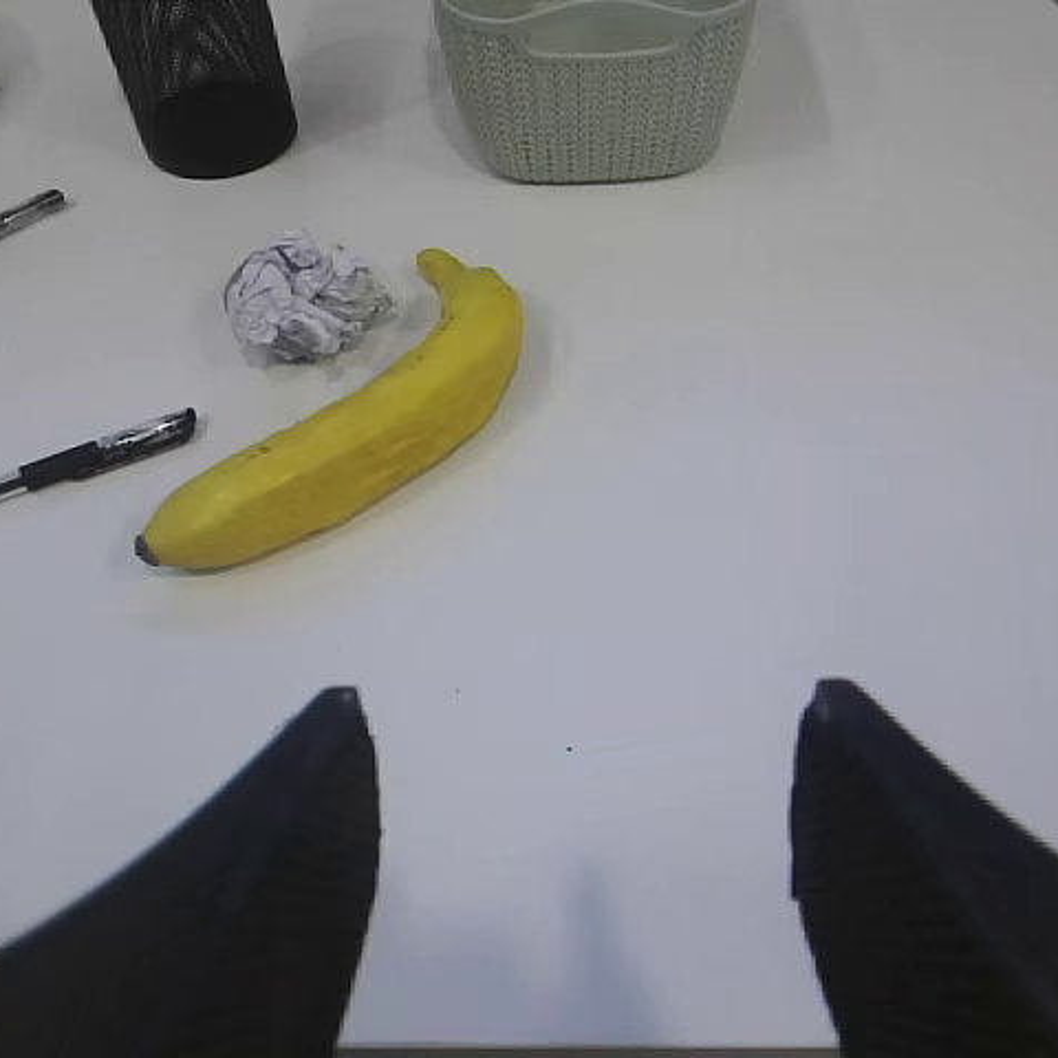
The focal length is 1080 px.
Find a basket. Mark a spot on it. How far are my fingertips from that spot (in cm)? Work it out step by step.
Where the fingertips would meet: at (577, 714), depth ≈ 12.1 cm
Basket: at (576, 89), depth ≈ 49.4 cm
Forward = object depth − fingertip depth = 49.4 − 12.1 = 37.3 cm
Right of the fingertips ≈ -0.4 cm
Down from the fingertips ≈ -20.7 cm
Total distance = √(forward² + right² + down²) = √(37.3² + (-0.4)² + (-20.7)²) = 42.7 cm
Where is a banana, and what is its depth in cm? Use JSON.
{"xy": [327, 468], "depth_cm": 39.1}
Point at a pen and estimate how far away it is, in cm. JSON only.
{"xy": [115, 450], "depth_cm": 43.1}
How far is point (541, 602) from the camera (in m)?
0.39
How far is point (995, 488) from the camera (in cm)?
41.9
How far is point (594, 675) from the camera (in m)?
0.37
